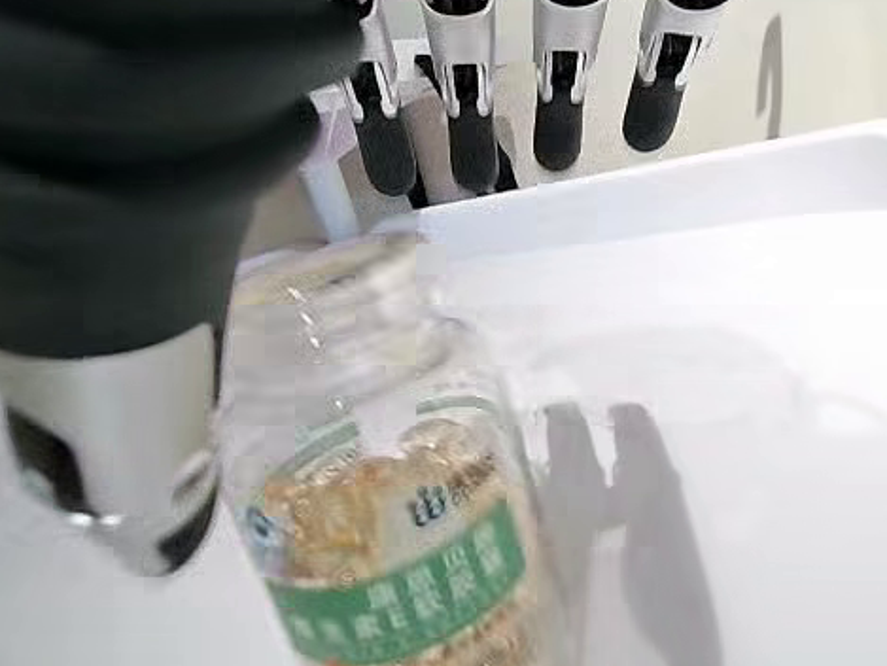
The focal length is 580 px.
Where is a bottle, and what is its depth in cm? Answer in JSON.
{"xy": [379, 483], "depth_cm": 7.7}
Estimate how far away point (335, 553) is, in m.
0.075
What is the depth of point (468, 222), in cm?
41.6
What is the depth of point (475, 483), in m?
0.082
